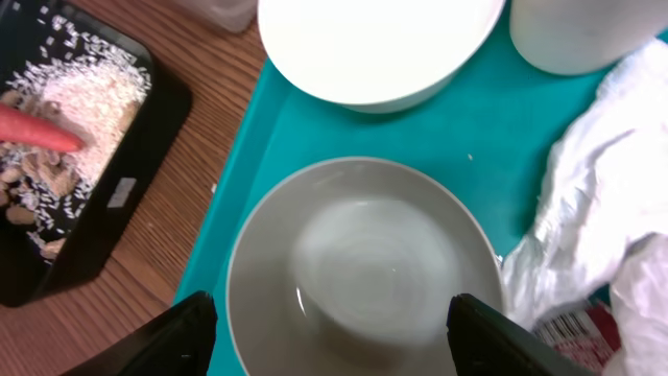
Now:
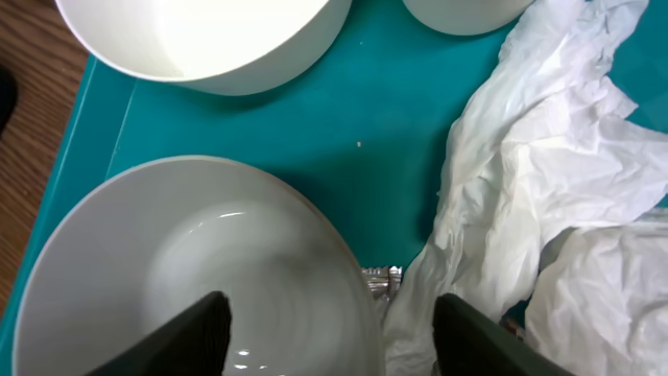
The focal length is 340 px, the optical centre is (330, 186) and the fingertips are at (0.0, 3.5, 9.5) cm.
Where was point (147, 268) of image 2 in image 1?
[297, 239]
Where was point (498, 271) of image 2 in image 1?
[589, 258]
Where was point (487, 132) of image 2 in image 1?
[584, 153]
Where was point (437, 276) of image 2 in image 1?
[535, 261]
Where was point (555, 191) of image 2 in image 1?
[640, 201]
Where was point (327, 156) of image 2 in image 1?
[443, 164]
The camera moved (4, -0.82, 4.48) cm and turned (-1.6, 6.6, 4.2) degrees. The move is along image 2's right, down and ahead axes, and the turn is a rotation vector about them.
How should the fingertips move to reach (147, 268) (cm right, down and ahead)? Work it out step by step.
In image 1: (297, 239)
Lens distortion: small
Corrected for the turn = (297, 239) rotated by (1.6, -6.6, -4.2) degrees = (261, 234)
Disparity in x = 261 - 147 = 114 px
Pixels from centre = 261 - 330 = -69 px
Depth = (focal length · move right - pixels from centre · move ahead) / disparity = (340 · 4 - (-69) · 4.48) / 114 = (1360 - (-309.12)) / 114 = 1669.12 / 114 = 14.6 cm
Right of the camera ≈ -8.0 cm
Down from the camera ≈ 3.6 cm
From the fingertips = (right, down, depth) - fingertips = (-8.0, 3.6, 14.6) - (0.0, 3.5, 9.5) = (-8.0, 0.1, 5.1) cm
Between the fingers? no
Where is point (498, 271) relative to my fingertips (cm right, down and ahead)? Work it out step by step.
In image 1: (589, 258)
Lens distortion: small
Corrected for the turn = (589, 258) rotated by (1.6, -6.6, -4.2) degrees = (535, 227)
Disparity in y = 227 - 271 = -44 px
Pixels from centre = 227 - 186 = 41 px
Depth = (focal length · move down - pixels from centre · move ahead) / disparity = (340 · (-0.82) - 41 · 4.48) / (-44) = (-278.8 - 183.68) / (-44) = -462.48 / (-44) = 10.5 cm
Right of the camera = (x - centre x) · depth / focal length = (498 - 330) · 10.5 / 340 = 5.2 cm
Down from the camera = (y - centre y) · depth / focal length = (271 - 186) · 10.5 / 340 = 2.6 cm
From the fingertips = (right, down, depth) - fingertips = (5.2, 2.6, 10.5) - (0.0, 3.5, 9.5) = (5.2, -0.9, 1.0) cm
Between the fingers? no
